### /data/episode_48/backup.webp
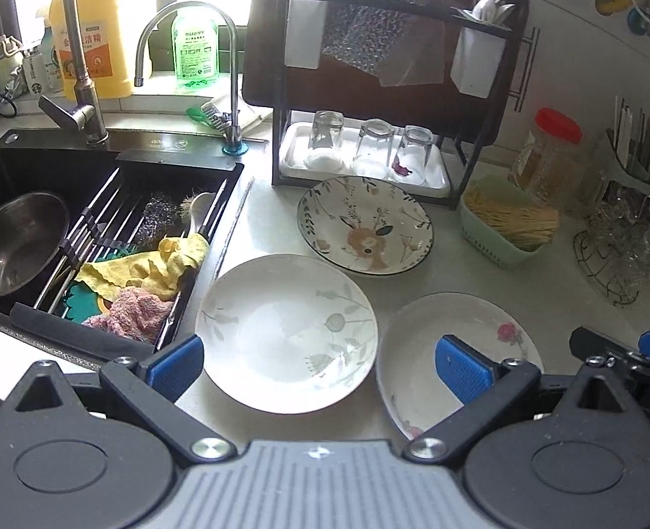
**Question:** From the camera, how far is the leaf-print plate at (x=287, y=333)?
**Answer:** around 39.8 centimeters

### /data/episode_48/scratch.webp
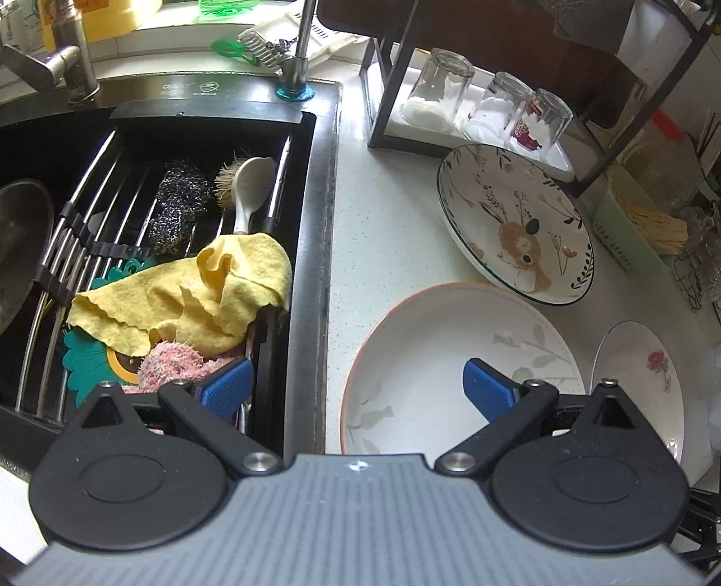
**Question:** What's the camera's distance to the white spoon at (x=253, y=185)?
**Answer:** around 32.3 centimeters

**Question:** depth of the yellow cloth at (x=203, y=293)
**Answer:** around 24.3 centimeters

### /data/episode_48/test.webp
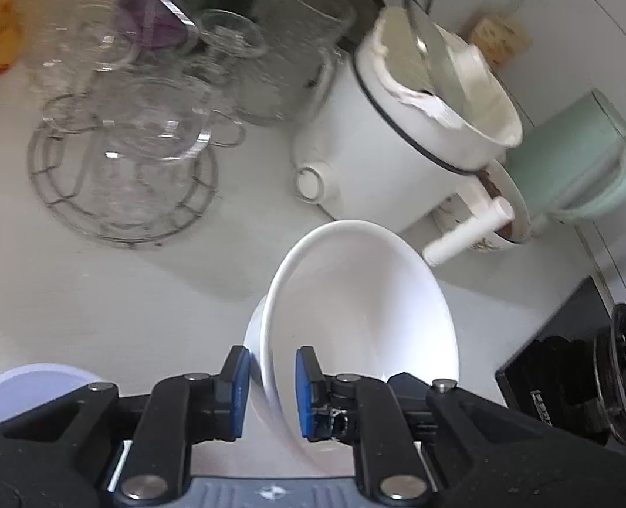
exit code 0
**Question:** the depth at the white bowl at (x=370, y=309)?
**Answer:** around 21.3 centimeters

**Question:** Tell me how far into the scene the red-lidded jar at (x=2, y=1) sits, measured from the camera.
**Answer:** around 26.5 centimeters

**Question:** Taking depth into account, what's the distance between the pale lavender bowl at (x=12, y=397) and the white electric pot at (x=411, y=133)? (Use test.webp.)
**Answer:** around 34.4 centimeters

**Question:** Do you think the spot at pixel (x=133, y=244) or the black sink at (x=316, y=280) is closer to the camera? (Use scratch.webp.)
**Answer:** the black sink at (x=316, y=280)

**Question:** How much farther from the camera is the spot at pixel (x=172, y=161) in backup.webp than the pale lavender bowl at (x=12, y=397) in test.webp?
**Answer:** 38.2 centimeters

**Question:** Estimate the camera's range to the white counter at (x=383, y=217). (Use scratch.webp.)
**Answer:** around 27.9 centimeters

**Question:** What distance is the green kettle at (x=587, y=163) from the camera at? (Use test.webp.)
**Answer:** around 55.8 centimeters

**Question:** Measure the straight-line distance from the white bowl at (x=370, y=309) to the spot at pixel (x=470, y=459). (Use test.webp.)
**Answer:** around 14.6 centimeters

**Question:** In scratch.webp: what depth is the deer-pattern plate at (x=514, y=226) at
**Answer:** around 30.5 centimeters

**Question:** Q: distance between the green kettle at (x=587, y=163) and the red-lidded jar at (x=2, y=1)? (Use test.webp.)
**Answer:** around 75.1 centimeters

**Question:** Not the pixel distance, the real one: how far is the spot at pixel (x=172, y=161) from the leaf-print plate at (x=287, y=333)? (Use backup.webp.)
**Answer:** around 38.0 centimeters

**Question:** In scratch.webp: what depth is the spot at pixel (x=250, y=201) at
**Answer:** around 32.4 centimeters

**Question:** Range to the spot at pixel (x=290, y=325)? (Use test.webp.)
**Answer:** around 19.0 centimeters

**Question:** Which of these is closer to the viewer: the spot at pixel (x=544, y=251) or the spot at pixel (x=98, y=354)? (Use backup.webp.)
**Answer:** the spot at pixel (x=98, y=354)

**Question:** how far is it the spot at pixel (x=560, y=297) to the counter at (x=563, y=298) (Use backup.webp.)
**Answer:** around 0.6 centimeters

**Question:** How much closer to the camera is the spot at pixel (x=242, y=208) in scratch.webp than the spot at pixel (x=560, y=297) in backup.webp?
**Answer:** 16.4 centimeters

